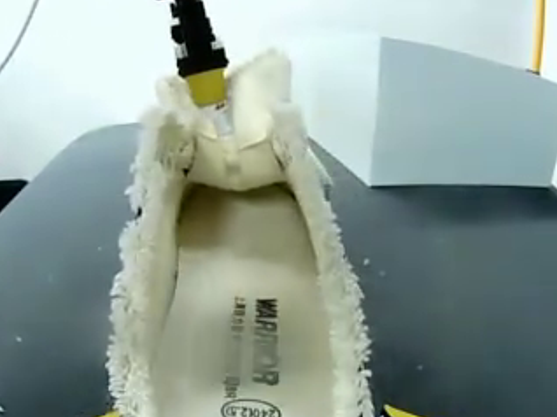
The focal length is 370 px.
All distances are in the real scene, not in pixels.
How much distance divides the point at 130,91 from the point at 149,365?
1371mm

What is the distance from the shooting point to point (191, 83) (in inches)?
6.37

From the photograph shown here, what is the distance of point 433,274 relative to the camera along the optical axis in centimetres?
21.8

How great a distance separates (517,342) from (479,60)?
272 millimetres

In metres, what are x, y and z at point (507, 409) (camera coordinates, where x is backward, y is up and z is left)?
(-0.124, -0.083, -0.105)

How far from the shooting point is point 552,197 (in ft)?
1.218

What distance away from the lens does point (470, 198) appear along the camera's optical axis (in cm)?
33.5

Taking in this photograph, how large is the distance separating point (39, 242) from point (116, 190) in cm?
10.3

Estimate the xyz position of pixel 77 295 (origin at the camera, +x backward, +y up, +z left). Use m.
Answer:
(-0.194, -0.047, 0.120)

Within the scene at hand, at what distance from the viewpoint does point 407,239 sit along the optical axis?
25.7cm

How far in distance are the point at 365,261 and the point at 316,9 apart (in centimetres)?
130.6

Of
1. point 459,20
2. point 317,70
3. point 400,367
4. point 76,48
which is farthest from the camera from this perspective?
point 459,20

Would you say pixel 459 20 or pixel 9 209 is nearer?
pixel 9 209

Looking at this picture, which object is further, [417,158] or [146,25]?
[146,25]

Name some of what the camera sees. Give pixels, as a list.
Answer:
- shoe (223,272)

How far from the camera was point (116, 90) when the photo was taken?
124.8cm

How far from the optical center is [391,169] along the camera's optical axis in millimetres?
343

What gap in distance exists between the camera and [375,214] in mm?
289
